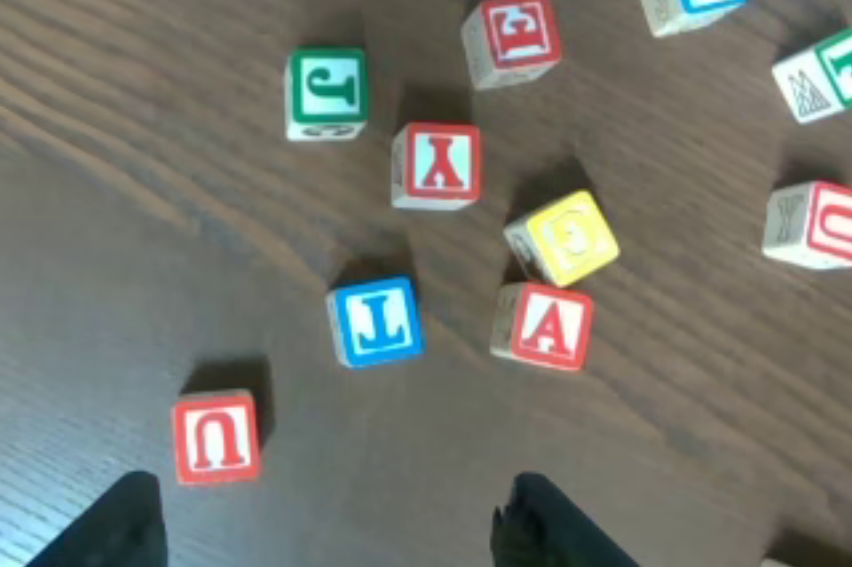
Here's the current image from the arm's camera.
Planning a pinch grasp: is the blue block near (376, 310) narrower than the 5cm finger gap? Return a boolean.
True
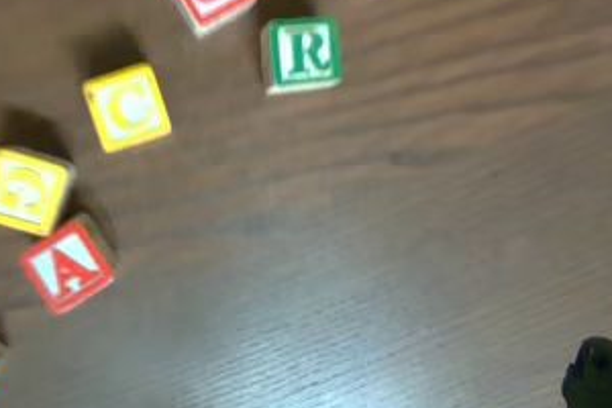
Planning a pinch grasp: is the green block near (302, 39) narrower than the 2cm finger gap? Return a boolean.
False
